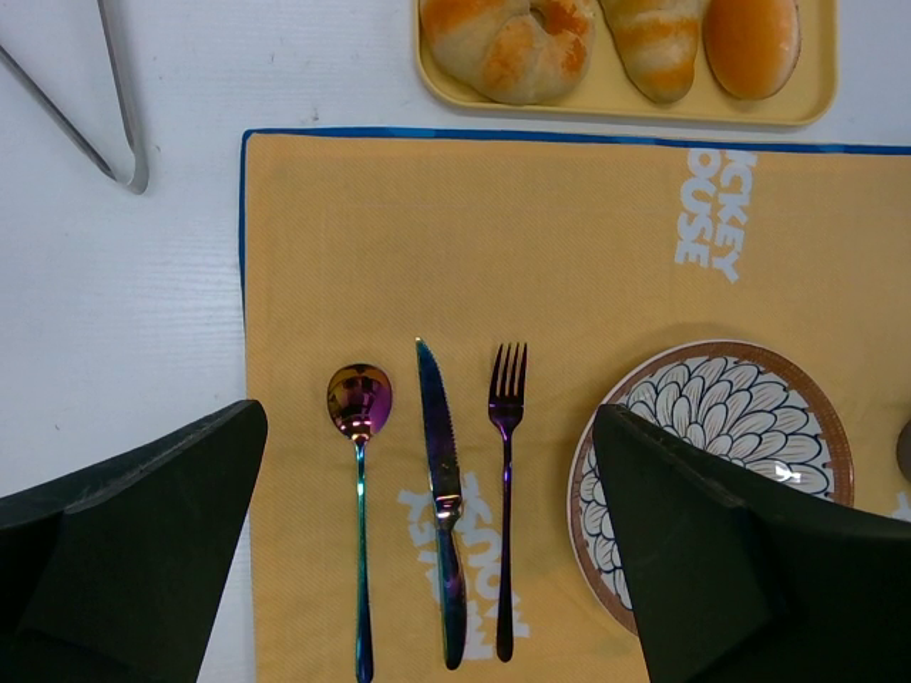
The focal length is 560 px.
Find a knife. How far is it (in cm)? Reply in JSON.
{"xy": [437, 426], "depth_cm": 35.9}
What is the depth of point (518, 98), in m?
0.34
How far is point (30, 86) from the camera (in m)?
0.32
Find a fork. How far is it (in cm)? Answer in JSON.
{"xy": [507, 380], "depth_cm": 36.6}
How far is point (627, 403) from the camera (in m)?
0.36
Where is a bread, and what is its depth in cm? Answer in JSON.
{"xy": [520, 50], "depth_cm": 32.4}
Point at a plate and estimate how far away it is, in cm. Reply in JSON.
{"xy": [729, 397], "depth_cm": 38.5}
